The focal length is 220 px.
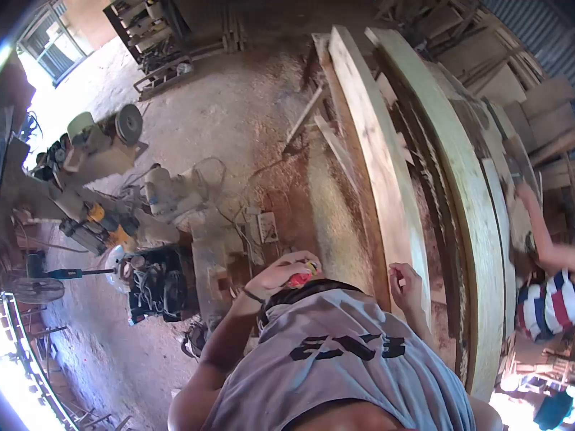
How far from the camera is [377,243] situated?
2.635 feet

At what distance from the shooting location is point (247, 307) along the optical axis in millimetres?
423

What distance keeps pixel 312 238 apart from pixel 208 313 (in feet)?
2.676

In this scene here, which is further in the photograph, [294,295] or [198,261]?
[198,261]

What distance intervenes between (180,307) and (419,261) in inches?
47.73

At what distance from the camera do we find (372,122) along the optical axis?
711mm

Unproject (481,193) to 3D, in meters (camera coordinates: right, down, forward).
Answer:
(0.812, -0.100, 0.655)

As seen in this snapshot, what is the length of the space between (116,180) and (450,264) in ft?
8.120

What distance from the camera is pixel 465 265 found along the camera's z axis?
0.658 m

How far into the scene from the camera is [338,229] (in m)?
1.455

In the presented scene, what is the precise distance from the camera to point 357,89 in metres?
0.756

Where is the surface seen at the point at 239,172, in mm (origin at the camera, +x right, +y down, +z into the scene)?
(-349, -319, 1577)

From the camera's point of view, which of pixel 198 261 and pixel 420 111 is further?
pixel 198 261

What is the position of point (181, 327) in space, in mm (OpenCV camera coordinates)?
(-808, 826, 1363)

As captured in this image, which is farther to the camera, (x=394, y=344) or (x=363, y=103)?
(x=363, y=103)

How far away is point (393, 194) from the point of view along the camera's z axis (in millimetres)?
666

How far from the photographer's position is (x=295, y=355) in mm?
245

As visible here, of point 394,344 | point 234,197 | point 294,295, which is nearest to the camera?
point 394,344

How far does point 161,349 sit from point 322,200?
174.5 centimetres

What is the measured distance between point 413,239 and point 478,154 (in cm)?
73.8

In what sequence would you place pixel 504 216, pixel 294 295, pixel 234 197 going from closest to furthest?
pixel 294 295, pixel 504 216, pixel 234 197

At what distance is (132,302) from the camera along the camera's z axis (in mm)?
1120

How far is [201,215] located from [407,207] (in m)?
1.329
